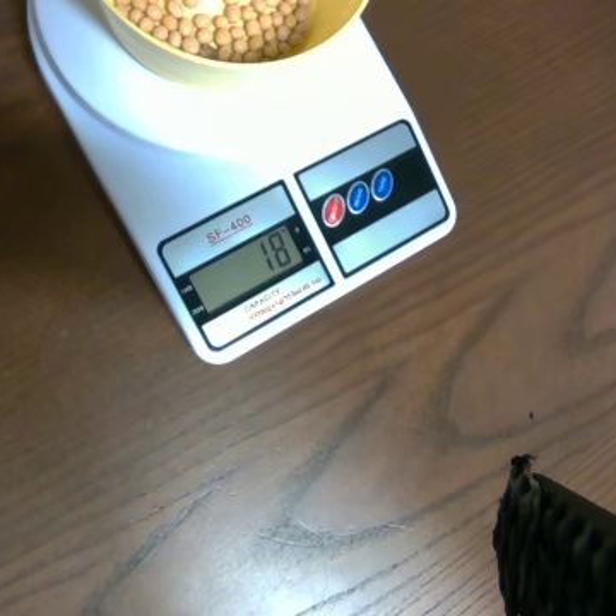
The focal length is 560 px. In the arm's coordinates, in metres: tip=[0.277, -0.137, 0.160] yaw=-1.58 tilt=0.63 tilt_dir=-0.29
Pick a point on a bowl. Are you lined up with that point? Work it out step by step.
Bowl: pixel (177, 65)
Spot straight below the gripper: (171, 430)
Gap right in the image ~ -0.006 m
Gap up in the image ~ 0.137 m
Image right, in the arm's axes = (cos(yaw), sin(yaw)) = (cos(-1.58), sin(-1.58)) = (-0.009, -1.000)
Image up, in the arm's axes = (-sin(yaw), cos(yaw)) = (1.000, -0.009)
Move = gap right * image right + gap up * image up = -0.006 * (-0.009, -1.000) + 0.137 * (1.000, -0.009) = (0.137, 0.005) m
New position = tip + move = (0.277, -0.137) + (0.137, 0.005) = (0.414, -0.132) m
Length of the move = sqrt(0.137**2 + 0.005**2) = 0.137 m
Lined up (within 0.02 m)? 0.137 >= 0.02, so no
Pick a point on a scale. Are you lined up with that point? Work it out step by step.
Scale: pixel (271, 178)
Spot straight below the gripper: (171, 430)
Gap right in the image ~ 0.041 m
Gap up in the image ~ 0.116 m
Image right, in the arm's axes = (cos(yaw), sin(yaw)) = (cos(-1.58), sin(-1.58)) = (-0.009, -1.000)
Image up, in the arm's axes = (-sin(yaw), cos(yaw)) = (1.000, -0.009)
Move = gap right * image right + gap up * image up = 0.041 * (-0.009, -1.000) + 0.116 * (1.000, -0.009) = (0.116, -0.042) m
New position = tip + move = (0.277, -0.137) + (0.116, -0.042) = (0.393, -0.179) m
Length of the move = sqrt(0.116**2 + (-0.042)**2) = 0.123 m
Lined up (within 0.02 m)? 0.123 >= 0.02, so no
